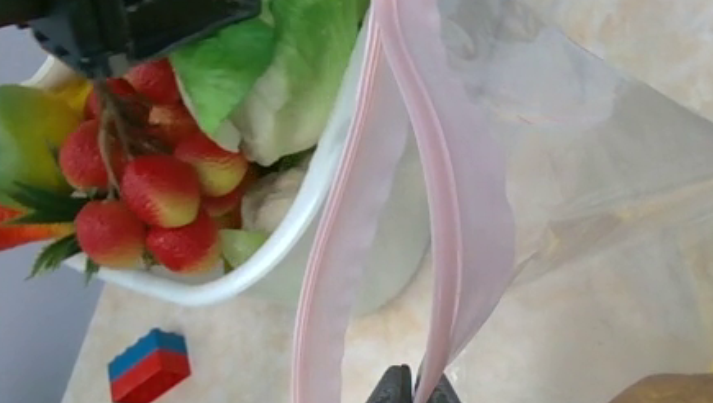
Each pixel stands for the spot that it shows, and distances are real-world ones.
**Question:** Pixel column 194, row 354 from pixel column 318, row 159, distance? A rough figure will do.
**Answer:** Roughly 30 cm

**Question:** Is pixel column 131, row 285 out past 100 cm from the camera?
**Answer:** No

**Question:** What's the depth of pixel column 261, row 328 in this frame? A rough figure will do.
**Answer:** Roughly 57 cm

